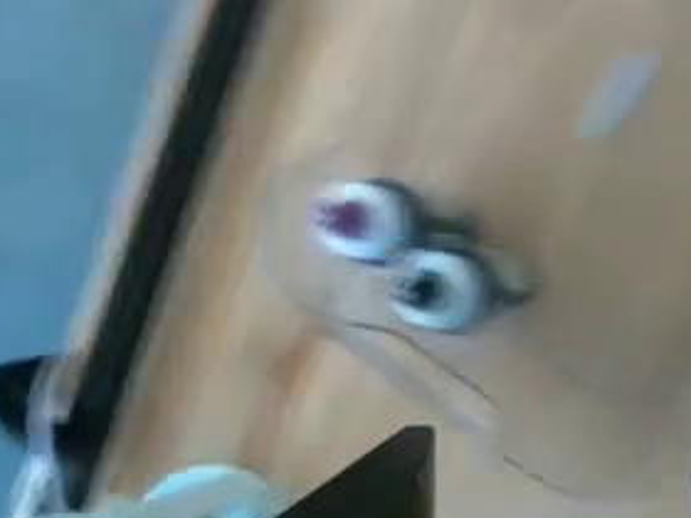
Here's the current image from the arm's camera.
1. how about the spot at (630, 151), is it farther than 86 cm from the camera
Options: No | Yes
No
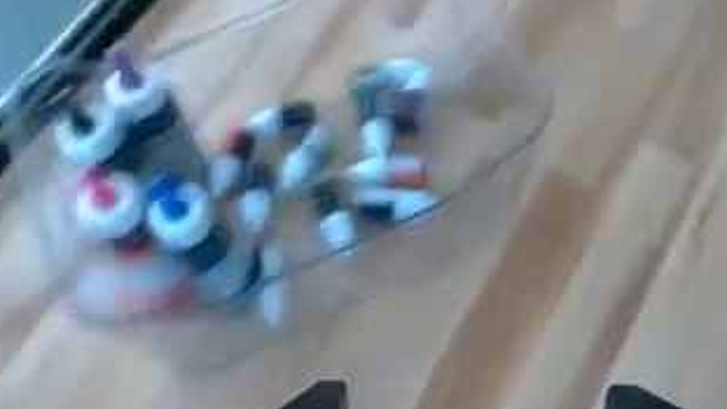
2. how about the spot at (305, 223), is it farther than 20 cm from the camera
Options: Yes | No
Yes
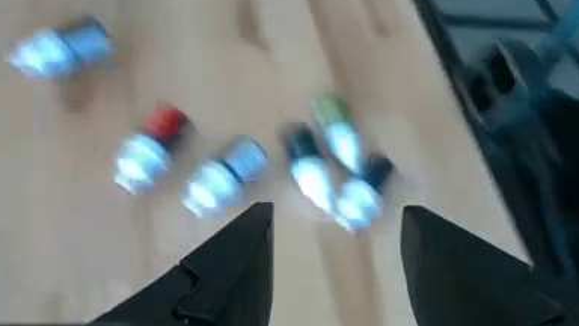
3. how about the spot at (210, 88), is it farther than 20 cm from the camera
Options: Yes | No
Yes
